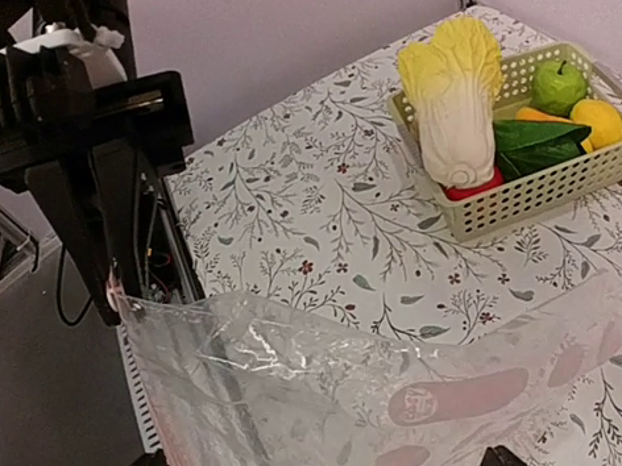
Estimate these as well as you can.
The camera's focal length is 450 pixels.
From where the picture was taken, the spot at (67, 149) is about 16.9 centimeters away.
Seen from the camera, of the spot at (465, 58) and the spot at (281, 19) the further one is the spot at (281, 19).
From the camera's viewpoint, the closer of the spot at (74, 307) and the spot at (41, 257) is the spot at (74, 307).
